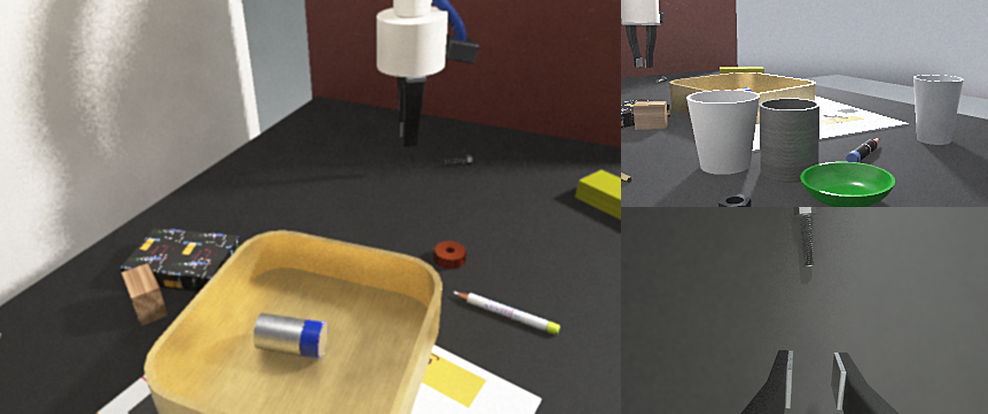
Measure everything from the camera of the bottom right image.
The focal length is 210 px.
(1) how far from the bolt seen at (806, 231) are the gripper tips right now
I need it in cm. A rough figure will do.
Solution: 8 centimeters
